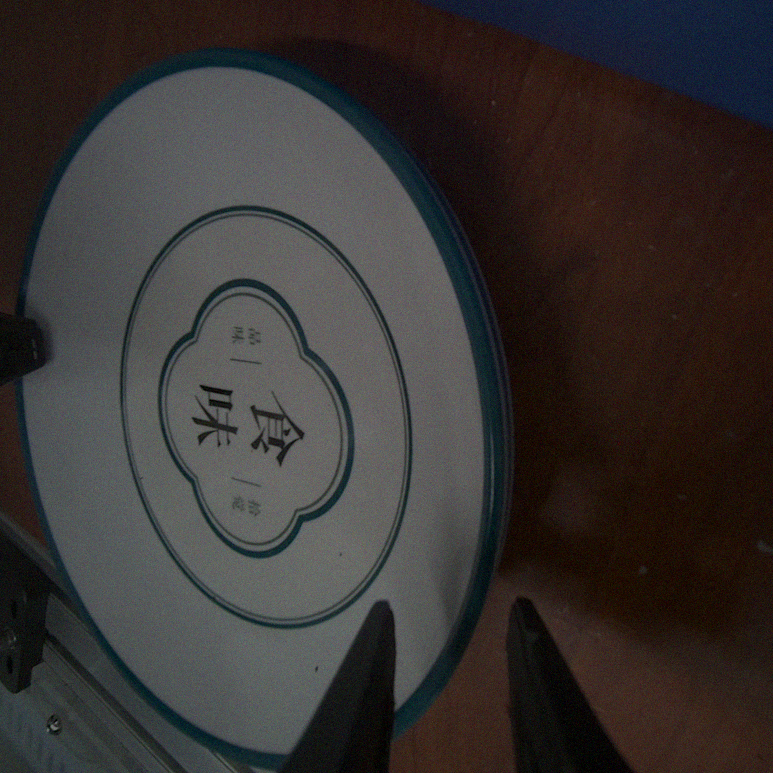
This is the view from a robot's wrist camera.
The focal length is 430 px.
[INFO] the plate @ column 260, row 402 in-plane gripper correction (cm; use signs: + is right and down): -6.2, -1.5
